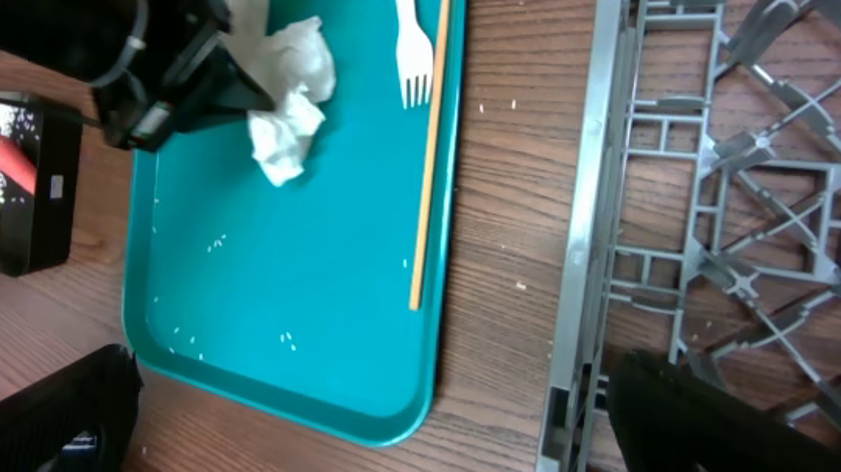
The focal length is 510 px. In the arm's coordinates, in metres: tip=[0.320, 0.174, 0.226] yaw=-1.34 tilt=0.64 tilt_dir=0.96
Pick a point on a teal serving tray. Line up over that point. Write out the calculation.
Teal serving tray: pixel (271, 318)
Where the gripper would land: (546, 261)
Gap right in the image ≈ -0.203 m
Gap up in the image ≈ -0.056 m
Image right, in the arm's axes = (cos(yaw), sin(yaw)) = (cos(-1.34), sin(-1.34)) = (0.229, -0.973)
Image up, in the arm's axes = (-sin(yaw), cos(yaw)) = (0.973, 0.229)
Move = gap right × image right + gap up × image up = -0.203 × (0.229, -0.973) + (-0.056) × (0.973, 0.229) = (-0.101, 0.185) m
Target = tip + move = (0.320, 0.174) + (-0.101, 0.185) = (0.219, 0.359) m
Distance to move = √((-0.101)² + 0.185²) = 0.211 m
Lined up before the move (within 0.02 m)? 0.211 ≥ 0.02, so no
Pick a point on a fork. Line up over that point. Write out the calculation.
Fork: pixel (413, 41)
Where the gripper would land: (546, 261)
Gap right in the image ≈ -0.083 m
Gap up in the image ≈ 0.143 m
Image right, in the arm's axes = (cos(yaw), sin(yaw)) = (cos(-1.34), sin(-1.34)) = (0.229, -0.973)
Image up, in the arm's axes = (-sin(yaw), cos(yaw)) = (0.973, 0.229)
Move = gap right × image right + gap up × image up = -0.083 × (0.229, -0.973) + 0.143 × (0.973, 0.229) = (0.120, 0.114) m
Target = tip + move = (0.320, 0.174) + (0.120, 0.114) = (0.440, 0.288) m
Distance to move = √(0.120² + 0.114²) = 0.166 m
Lined up before the move (within 0.02 m)? 0.166 ≥ 0.02, so no
